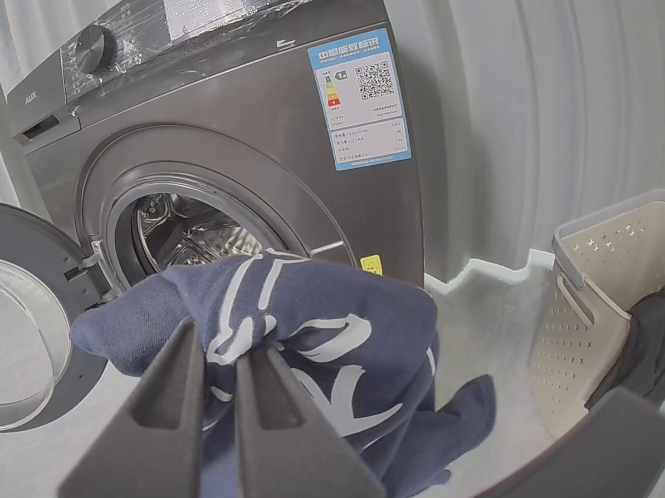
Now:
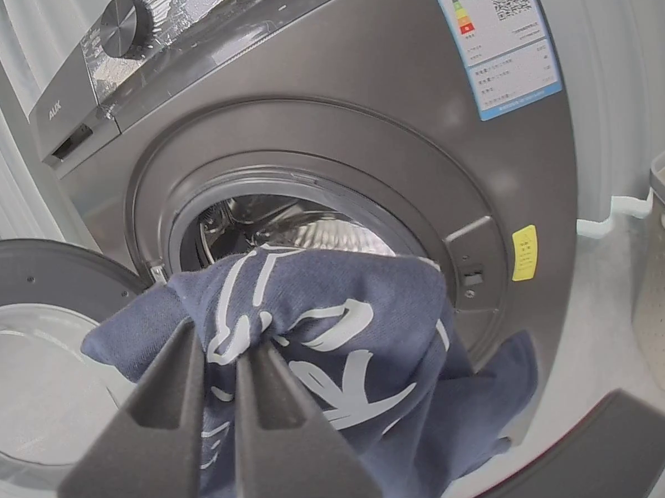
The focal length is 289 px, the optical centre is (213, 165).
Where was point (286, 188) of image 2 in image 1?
[196, 194]
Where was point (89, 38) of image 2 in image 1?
[67, 48]
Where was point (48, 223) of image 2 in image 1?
[7, 188]
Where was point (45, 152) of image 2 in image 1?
[17, 130]
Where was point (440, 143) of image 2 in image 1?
[306, 181]
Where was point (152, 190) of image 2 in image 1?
[100, 178]
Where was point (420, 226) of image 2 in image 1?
[292, 241]
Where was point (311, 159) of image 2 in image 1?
[215, 176]
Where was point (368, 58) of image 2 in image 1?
[260, 112]
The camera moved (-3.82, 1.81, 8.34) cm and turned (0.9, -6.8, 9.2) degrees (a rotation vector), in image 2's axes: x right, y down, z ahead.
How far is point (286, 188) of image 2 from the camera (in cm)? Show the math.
Match in image 1: (196, 194)
Lens distortion: small
Corrected for the turn = (196, 194) rotated by (-0.9, 6.8, -9.2) degrees = (235, 198)
Shift in x = 235 - 286 = -51 px
Pixels from centre = 235 - 213 = 22 px
Depth = (focal length * move right - pixels from centre * move ahead) / shift = (289 * (-3.82) - 22 * 8.34) / (-51) = (-1103.98 - 183.48) / (-51) = -1287.46 / (-51) = 25.2 cm
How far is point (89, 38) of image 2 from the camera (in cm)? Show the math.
Match in image 1: (67, 48)
Lens distortion: too large to triangulate
Estimated depth ~ 29.3 cm
